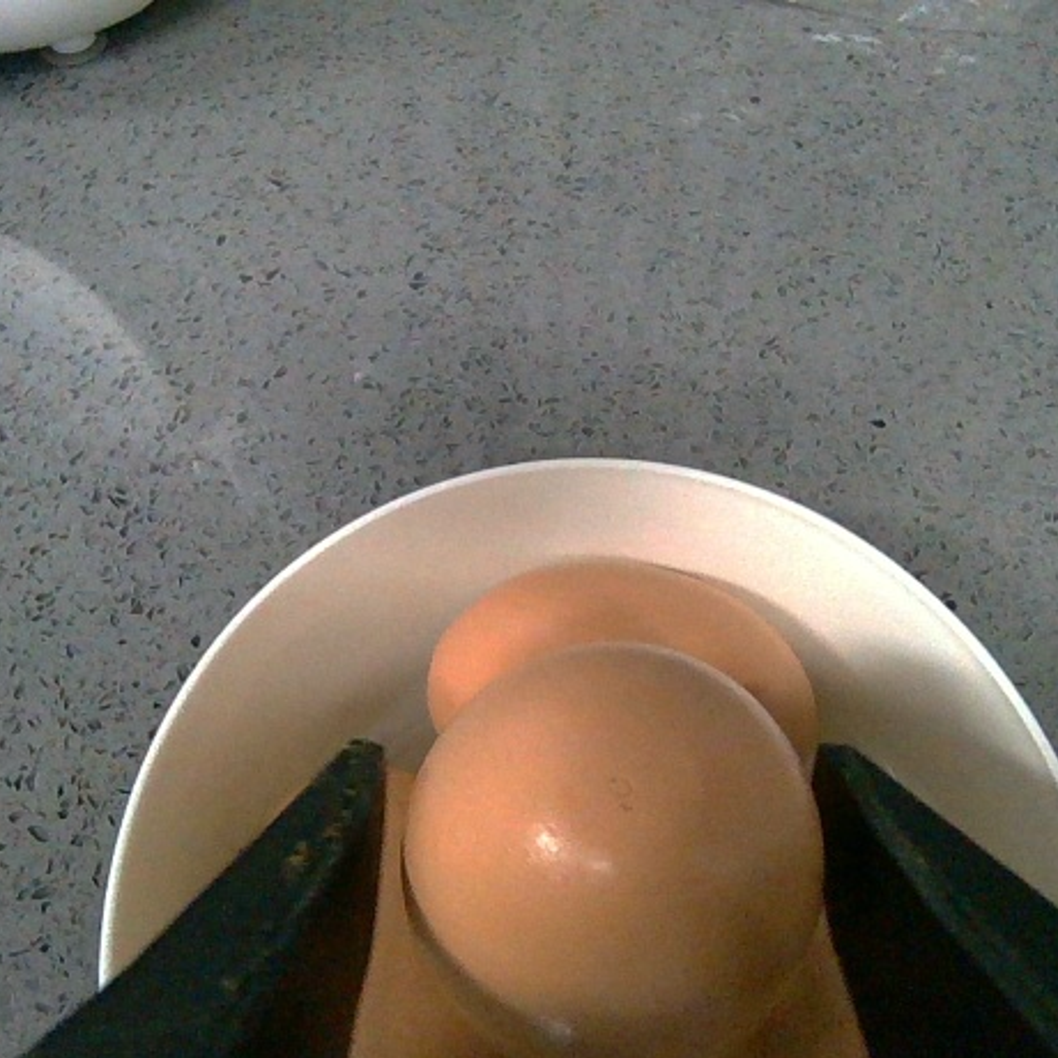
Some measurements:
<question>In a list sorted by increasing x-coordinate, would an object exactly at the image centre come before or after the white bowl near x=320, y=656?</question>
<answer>after</answer>
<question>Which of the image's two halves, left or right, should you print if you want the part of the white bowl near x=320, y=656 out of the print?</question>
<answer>right</answer>
